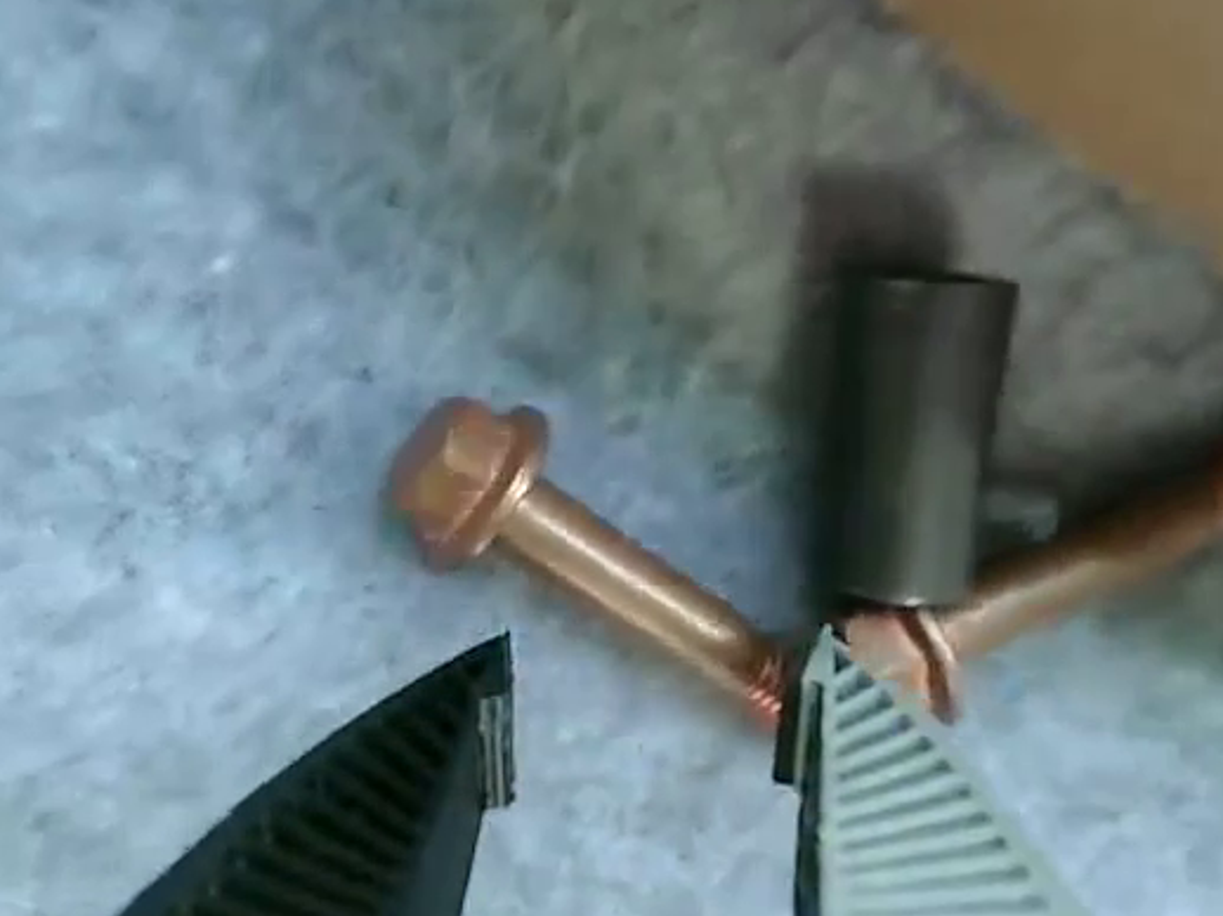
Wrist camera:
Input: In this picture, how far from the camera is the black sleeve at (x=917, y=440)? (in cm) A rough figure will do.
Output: 11 centimeters
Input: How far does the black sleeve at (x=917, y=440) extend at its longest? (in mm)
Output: 36 millimeters
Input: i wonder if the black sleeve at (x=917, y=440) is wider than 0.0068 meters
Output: yep
